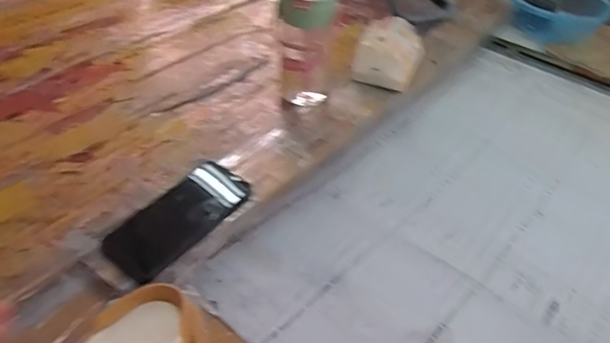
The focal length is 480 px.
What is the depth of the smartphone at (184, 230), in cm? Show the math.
Opposite edges: (115, 268), (232, 172)
Actual size across the line of sight ≈ 17.7 cm
Apparent size = √((232 − 115)² + (268 − 172)²) = 151 px
Depth = focal length × actual size ÷ apparent size = 480 × 17.7 ÷ 151 = 56.3 cm
